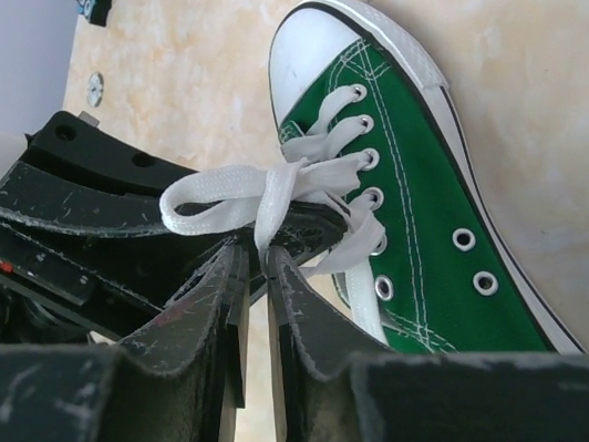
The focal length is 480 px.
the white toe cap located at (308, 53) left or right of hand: right
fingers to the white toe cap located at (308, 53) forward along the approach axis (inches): 4.8
